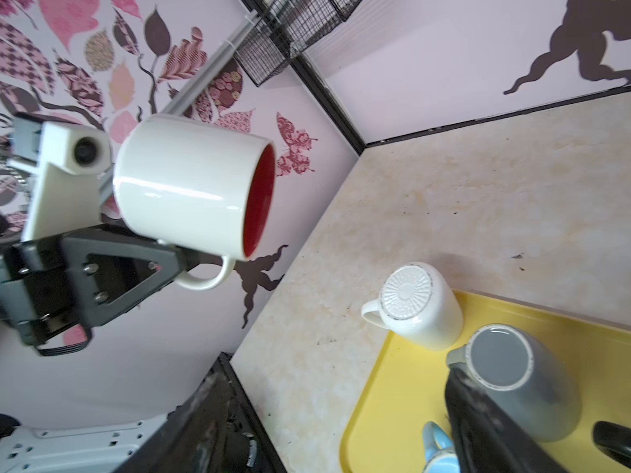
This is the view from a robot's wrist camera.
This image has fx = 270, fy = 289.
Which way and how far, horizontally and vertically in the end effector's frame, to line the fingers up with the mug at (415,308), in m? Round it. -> It's 0.09 m right and 0.13 m down in the gripper's frame.
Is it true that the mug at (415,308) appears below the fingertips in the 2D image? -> No.
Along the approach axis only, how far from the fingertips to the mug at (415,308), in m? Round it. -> Approx. 0.19 m.
